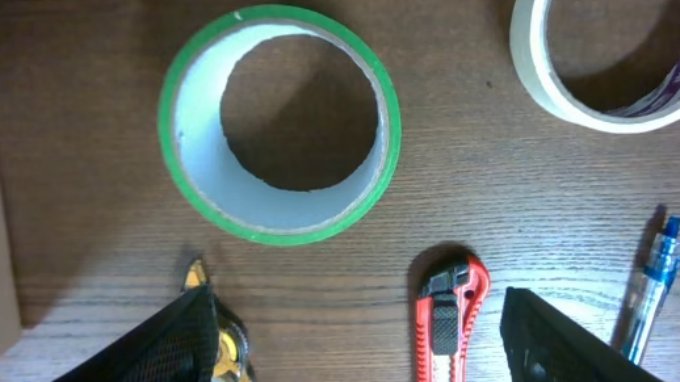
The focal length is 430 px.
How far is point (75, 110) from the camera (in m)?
0.205
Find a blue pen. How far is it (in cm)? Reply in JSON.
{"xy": [664, 254], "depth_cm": 21.2}
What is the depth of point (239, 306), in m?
0.226
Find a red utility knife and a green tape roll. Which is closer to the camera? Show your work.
Red utility knife: at (454, 289), depth ~ 21.5 cm
Green tape roll: at (275, 217), depth ~ 17.6 cm
Compare the depths: 17.6 < 21.5
Closer: green tape roll
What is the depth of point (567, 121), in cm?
20.6
